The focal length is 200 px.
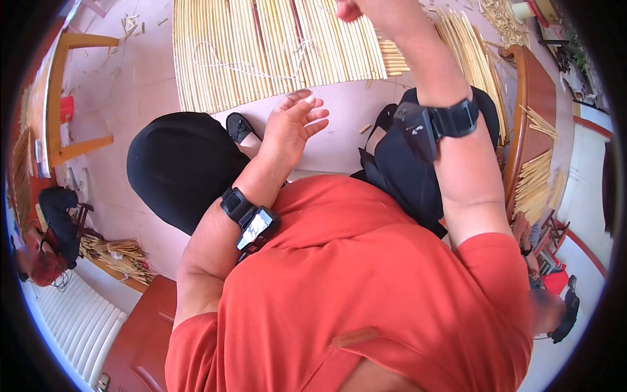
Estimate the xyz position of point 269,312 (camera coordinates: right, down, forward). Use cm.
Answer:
(-3.8, 11.0, 15.0)

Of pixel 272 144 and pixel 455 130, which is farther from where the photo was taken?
pixel 272 144

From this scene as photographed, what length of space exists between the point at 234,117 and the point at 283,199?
0.410 metres

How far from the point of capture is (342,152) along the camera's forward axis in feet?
2.172

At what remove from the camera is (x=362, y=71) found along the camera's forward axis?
0.950ft

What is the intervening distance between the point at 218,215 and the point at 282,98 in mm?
211

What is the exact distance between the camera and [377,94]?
57.2 centimetres

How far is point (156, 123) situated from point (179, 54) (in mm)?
182

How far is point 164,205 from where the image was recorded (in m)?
0.251

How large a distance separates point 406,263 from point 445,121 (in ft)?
0.494

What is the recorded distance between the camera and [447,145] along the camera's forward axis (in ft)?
0.611

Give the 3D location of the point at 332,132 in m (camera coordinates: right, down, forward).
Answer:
(0.064, -0.179, 0.636)

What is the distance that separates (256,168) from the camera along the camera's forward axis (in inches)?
10.64

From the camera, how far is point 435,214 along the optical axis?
0.286 m

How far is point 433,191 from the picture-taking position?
11.21 inches

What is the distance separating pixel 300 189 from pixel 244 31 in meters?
0.303

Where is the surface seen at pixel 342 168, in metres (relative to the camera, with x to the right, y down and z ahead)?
(0.100, -0.064, 0.676)

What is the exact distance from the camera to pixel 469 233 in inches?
7.02

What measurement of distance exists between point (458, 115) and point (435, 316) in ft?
0.627
